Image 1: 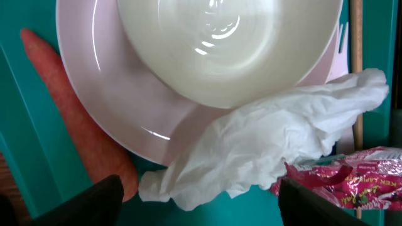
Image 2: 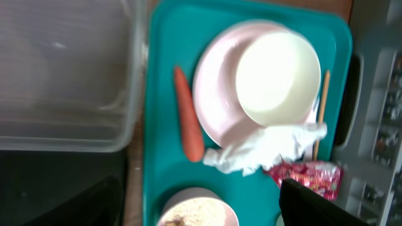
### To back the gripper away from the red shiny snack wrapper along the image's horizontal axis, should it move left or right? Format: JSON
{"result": "left"}

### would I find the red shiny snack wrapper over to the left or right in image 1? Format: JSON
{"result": "right"}

